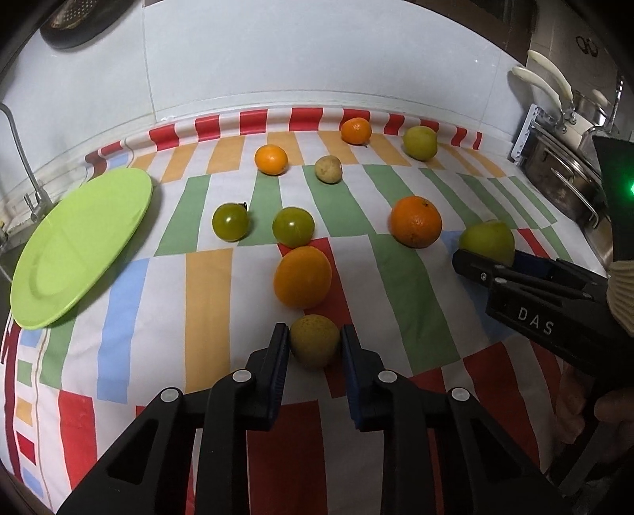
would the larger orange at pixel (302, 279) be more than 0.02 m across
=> yes
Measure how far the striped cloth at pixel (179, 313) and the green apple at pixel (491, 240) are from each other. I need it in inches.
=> 8.5
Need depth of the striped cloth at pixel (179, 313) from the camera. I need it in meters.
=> 0.134
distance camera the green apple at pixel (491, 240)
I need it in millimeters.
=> 137
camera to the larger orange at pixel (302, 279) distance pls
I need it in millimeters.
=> 126
